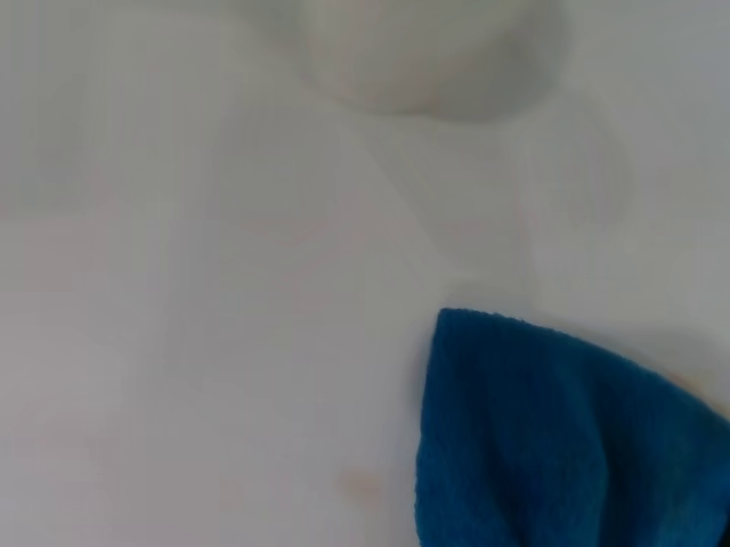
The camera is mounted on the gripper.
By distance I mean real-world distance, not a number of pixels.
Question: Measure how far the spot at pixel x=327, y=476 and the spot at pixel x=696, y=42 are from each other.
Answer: Just about 205 millimetres.

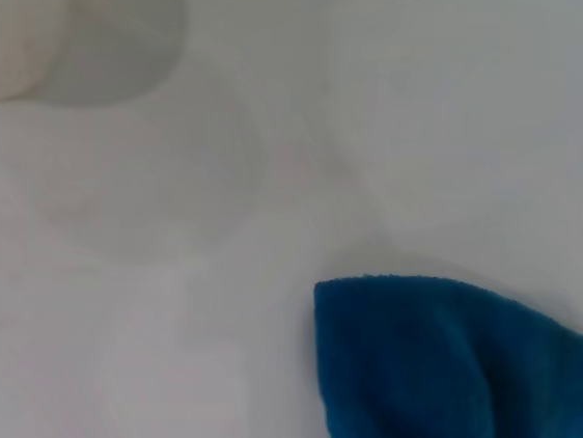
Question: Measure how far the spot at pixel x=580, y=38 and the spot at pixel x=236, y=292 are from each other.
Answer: Just about 183 millimetres.

